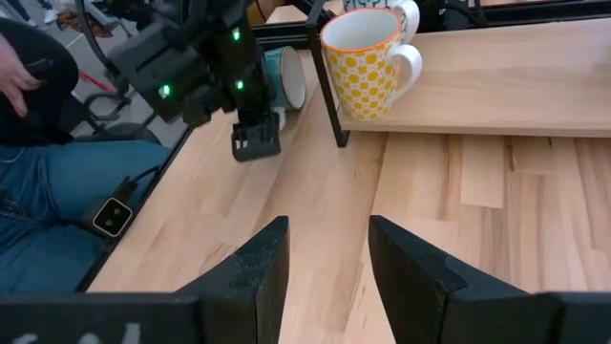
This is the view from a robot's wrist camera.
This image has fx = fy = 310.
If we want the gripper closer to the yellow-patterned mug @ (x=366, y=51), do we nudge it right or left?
right

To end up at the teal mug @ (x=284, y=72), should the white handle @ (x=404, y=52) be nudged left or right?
left

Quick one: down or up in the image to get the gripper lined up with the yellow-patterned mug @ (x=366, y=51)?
up

